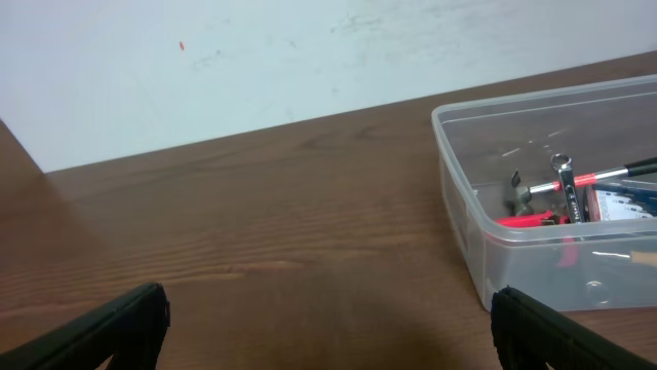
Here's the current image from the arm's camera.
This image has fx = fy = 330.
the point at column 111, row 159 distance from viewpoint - 63.4 centimeters
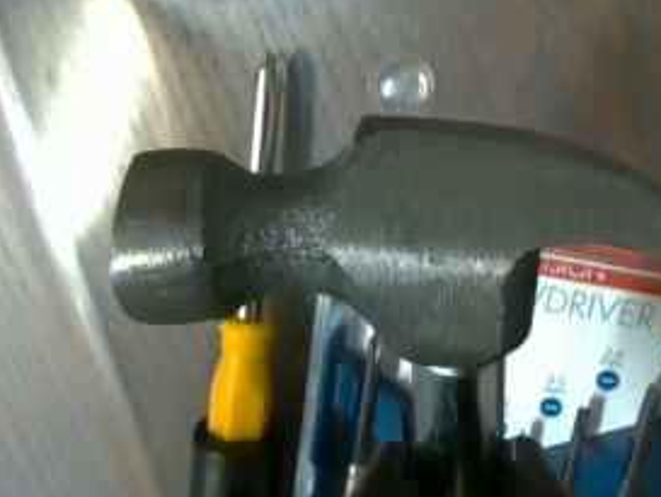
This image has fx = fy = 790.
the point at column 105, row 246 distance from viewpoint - 17.3 centimeters
